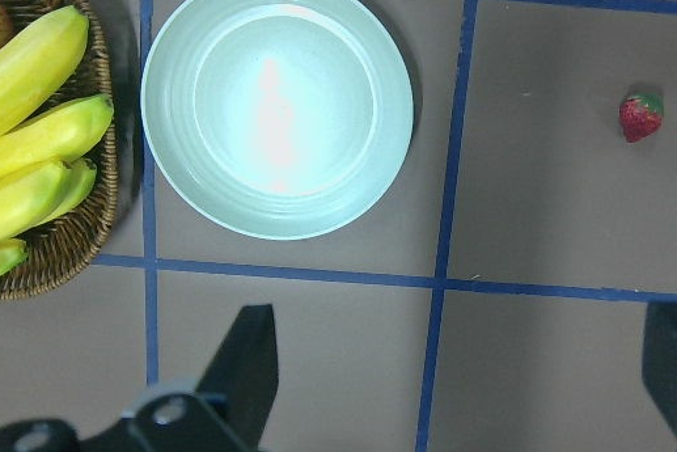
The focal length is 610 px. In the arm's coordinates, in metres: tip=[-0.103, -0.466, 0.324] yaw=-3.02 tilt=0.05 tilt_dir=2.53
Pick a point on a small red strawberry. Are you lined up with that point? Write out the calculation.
Small red strawberry: pixel (642, 110)
Where the gripper would land: (423, 117)
Error right in the picture ~ 0.161 m
Error up in the picture ~ 0.005 m
Picture right, in the arm's axes = (cos(yaw), sin(yaw)) = (cos(-3.02), sin(-3.02)) = (-0.993, -0.121)
Picture up, in the arm's axes = (-sin(yaw), cos(yaw)) = (0.121, -0.993)
Move = error right * picture right + error up * picture up = 0.161 * (-0.993, -0.121) + 0.005 * (0.121, -0.993) = (-0.159, -0.024) m
Target = tip + move = (-0.103, -0.466) + (-0.159, -0.024) = (-0.262, -0.490) m
Distance to move = sqrt((-0.159)**2 + (-0.024)**2) = 0.161 m
Lined up (within 0.02 m)? 0.161 >= 0.02, so no
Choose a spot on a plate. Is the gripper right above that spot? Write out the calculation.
Plate: pixel (278, 97)
Where the gripper would land: (423, 117)
Error right in the picture ~ -0.108 m
Error up in the picture ~ 0.019 m
Picture right, in the arm's axes = (cos(yaw), sin(yaw)) = (cos(-3.02), sin(-3.02)) = (-0.993, -0.121)
Picture up, in the arm's axes = (-sin(yaw), cos(yaw)) = (0.121, -0.993)
Move = error right * picture right + error up * picture up = -0.108 * (-0.993, -0.121) + 0.019 * (0.121, -0.993) = (0.110, -0.006) m
Target = tip + move = (-0.103, -0.466) + (0.110, -0.006) = (0.007, -0.472) m
Distance to move = sqrt(0.110**2 + (-0.006)**2) = 0.110 m
Lined up (within 0.02 m)? 0.110 >= 0.02, so no
